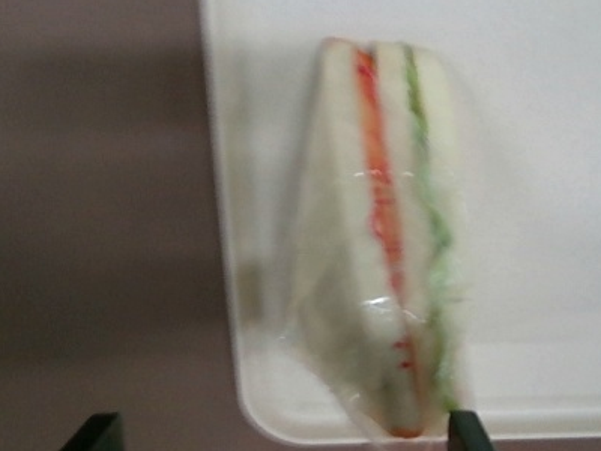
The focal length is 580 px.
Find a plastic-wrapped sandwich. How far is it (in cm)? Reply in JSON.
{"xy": [376, 301], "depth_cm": 20.0}
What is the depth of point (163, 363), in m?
0.298
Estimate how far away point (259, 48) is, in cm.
24.2
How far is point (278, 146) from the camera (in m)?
0.258
